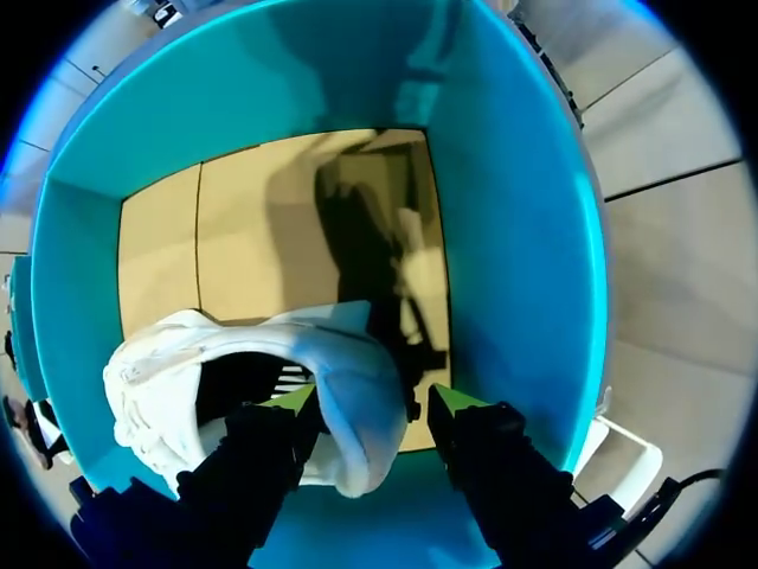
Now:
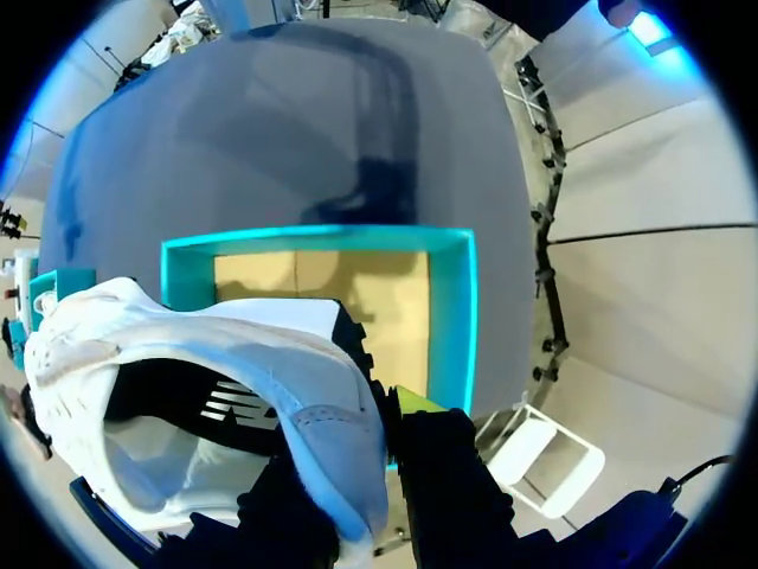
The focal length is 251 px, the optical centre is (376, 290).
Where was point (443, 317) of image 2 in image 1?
[474, 218]
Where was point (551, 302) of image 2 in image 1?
hidden
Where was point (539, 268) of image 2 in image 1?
hidden
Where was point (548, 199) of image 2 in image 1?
hidden
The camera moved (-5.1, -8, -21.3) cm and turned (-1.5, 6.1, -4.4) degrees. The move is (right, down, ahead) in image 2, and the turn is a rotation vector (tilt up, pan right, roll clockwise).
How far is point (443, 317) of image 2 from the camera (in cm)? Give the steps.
Same point in image 1: (474, 218)
Lens distortion: too large to triangulate
Depth by eye ~ 35.1 cm
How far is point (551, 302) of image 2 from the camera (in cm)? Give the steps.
Same point in image 1: hidden, so can't triangulate
Depth by eye ~ 133.6 cm
